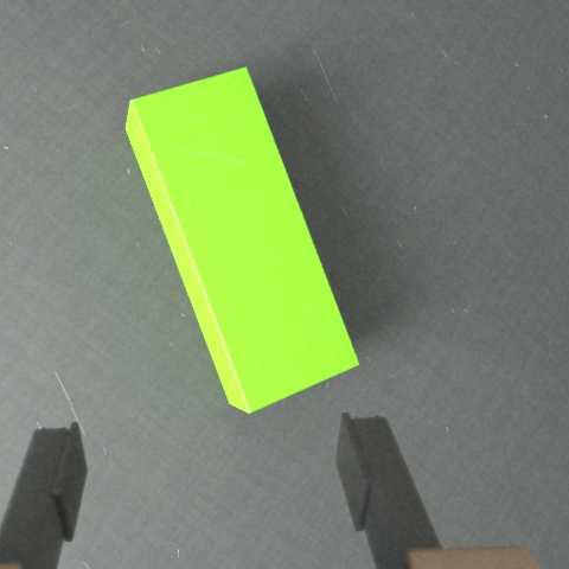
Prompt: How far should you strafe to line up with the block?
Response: Right: 0.014 m.

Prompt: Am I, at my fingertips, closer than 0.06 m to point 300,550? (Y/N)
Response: N.

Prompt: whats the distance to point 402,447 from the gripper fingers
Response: 0.169 m.

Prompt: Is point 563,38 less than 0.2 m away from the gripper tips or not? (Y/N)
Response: N.

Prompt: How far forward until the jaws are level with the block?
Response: 0.110 m.

